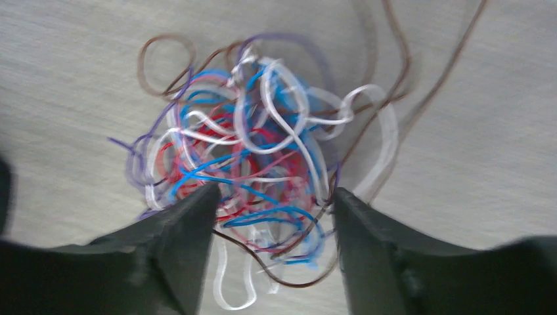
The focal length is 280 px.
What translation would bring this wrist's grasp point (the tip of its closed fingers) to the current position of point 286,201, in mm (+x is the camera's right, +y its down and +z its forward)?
(7, 8, 16)

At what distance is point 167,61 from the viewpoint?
0.18 metres

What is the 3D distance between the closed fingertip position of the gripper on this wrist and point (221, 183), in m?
0.03

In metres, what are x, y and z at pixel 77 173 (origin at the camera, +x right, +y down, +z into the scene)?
(-0.146, 0.011, 0.203)

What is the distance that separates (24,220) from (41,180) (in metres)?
0.04

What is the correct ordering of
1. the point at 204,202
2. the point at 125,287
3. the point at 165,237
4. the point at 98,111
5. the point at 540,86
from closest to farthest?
the point at 125,287 < the point at 165,237 < the point at 204,202 < the point at 540,86 < the point at 98,111

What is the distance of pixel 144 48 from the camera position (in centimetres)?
17.9

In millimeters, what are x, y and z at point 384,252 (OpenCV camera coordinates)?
(28, 25, 77)

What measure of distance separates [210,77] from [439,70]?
0.14m

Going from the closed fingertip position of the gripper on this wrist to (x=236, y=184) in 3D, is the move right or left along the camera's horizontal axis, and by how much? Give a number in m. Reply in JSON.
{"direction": "left", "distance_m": 0.021}

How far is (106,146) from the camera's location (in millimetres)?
196

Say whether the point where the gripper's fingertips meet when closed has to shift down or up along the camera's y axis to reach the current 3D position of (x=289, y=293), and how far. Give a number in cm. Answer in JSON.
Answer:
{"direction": "down", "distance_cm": 8.0}

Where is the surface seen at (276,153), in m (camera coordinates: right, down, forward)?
(-0.002, -0.003, 0.157)

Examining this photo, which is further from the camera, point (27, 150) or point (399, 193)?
point (27, 150)

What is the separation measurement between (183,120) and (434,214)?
171mm

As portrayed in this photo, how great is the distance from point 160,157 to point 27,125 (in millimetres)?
101

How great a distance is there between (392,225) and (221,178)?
9.4cm

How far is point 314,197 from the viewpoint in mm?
167

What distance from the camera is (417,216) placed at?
182mm

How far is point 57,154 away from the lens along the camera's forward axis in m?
0.20

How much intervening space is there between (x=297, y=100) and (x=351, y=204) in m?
0.07

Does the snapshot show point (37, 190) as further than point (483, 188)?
Yes

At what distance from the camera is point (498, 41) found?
15.7 cm

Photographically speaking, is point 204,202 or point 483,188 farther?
point 483,188

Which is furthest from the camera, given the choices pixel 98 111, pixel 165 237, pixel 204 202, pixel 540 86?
pixel 98 111

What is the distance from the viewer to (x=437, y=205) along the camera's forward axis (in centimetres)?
17.9

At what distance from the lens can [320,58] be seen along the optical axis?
0.554 ft
